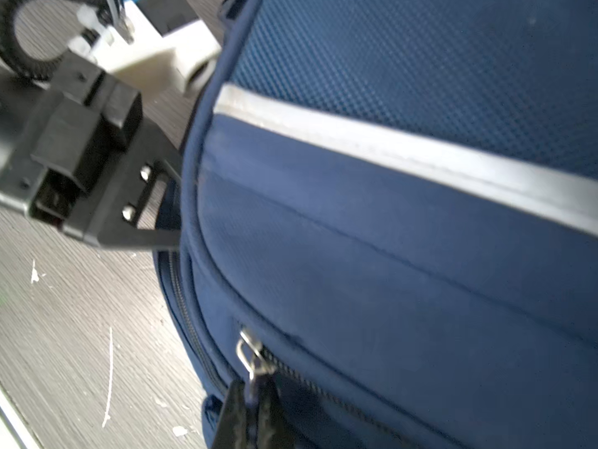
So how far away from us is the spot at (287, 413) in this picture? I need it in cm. about 9.3 centimeters
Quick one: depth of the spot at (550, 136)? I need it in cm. about 6.9 centimeters
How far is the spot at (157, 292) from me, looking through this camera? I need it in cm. about 21.5 centimeters
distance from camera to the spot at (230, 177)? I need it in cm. about 8.3 centimeters
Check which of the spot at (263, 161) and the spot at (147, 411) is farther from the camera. the spot at (147, 411)
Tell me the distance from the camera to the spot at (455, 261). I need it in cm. about 7.1 centimeters
